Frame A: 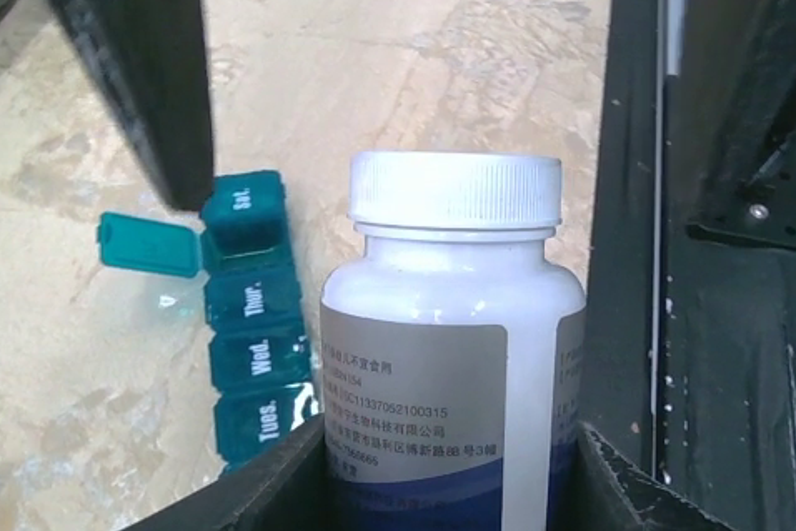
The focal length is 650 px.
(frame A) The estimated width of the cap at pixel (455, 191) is 12 mm.
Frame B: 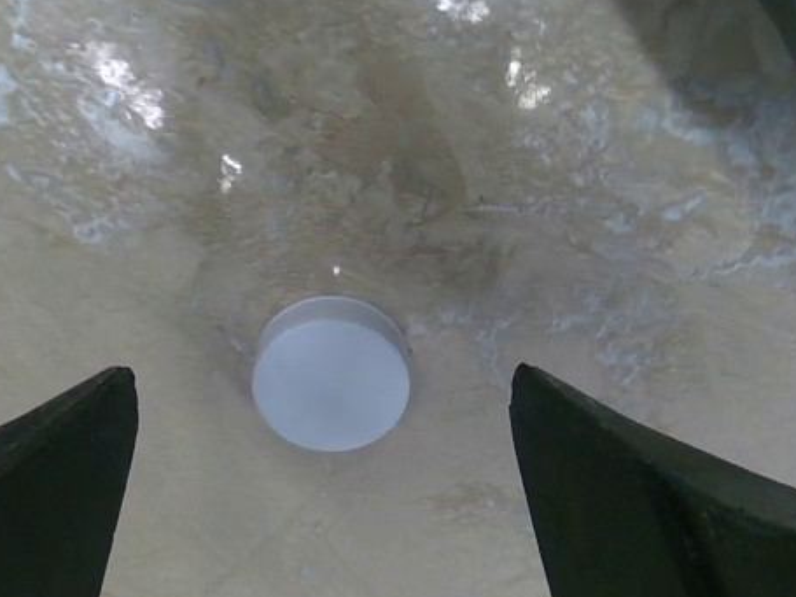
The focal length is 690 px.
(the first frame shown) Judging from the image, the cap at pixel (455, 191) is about 36 mm long.
